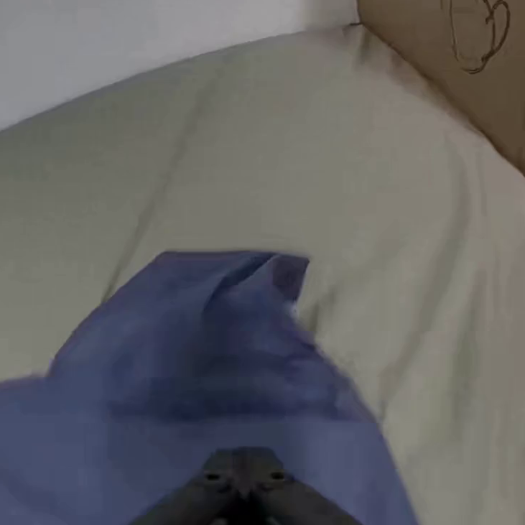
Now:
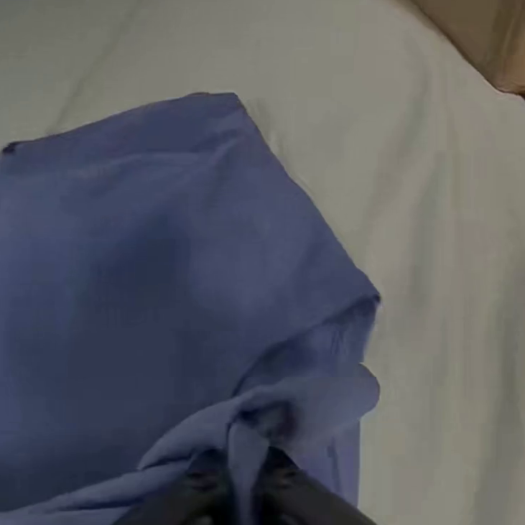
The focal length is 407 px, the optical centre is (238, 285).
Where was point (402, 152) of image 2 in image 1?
[443, 275]
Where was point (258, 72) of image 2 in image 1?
[307, 200]
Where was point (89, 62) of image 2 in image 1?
[151, 190]
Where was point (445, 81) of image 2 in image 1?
[484, 187]
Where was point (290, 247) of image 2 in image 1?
[339, 384]
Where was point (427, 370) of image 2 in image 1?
[463, 492]
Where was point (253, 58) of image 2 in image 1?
[302, 184]
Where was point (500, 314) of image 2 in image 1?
out of view
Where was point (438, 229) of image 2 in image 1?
[477, 352]
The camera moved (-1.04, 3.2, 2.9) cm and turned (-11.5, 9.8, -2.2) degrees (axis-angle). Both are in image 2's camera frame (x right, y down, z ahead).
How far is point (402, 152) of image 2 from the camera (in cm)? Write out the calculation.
In image 1: (443, 275)
Lens distortion: too large to triangulate
Estimated depth ≈ 25.1 cm
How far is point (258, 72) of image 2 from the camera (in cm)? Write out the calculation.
In image 1: (307, 200)
Lens distortion: too large to triangulate
Estimated depth ≈ 30.5 cm
